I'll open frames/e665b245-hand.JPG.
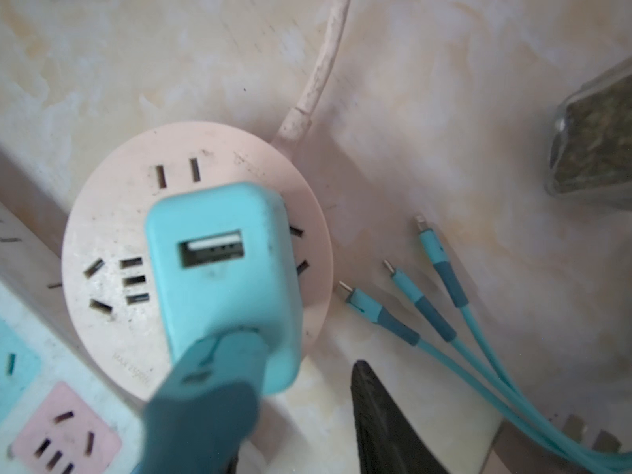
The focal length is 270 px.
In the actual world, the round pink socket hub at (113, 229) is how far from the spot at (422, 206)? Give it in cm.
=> Estimated: 12.8 centimetres.
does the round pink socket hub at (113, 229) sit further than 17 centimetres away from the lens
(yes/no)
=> no
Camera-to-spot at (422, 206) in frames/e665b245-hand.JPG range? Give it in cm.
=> Estimated at 12.5 centimetres.
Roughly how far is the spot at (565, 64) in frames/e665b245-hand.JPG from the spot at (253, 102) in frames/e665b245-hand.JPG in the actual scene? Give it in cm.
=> Around 14.2 centimetres, point to point.
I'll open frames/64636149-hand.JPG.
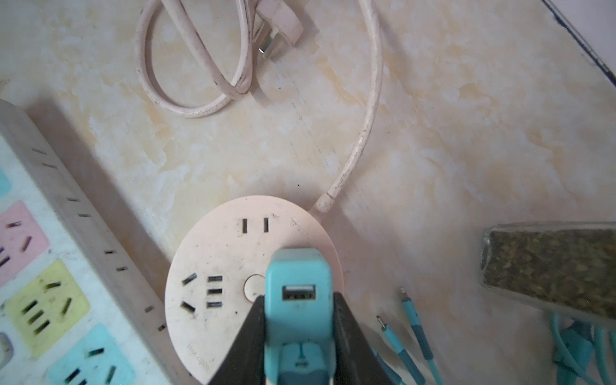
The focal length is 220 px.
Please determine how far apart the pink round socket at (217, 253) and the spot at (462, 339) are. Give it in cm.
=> It's about 17.1 centimetres.
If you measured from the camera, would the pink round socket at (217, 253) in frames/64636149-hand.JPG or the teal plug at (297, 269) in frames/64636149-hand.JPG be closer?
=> The teal plug, by the look of it.
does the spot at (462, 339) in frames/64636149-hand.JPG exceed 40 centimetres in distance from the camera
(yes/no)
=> no
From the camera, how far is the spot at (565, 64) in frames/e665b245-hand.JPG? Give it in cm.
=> Depth: 12.4 centimetres.
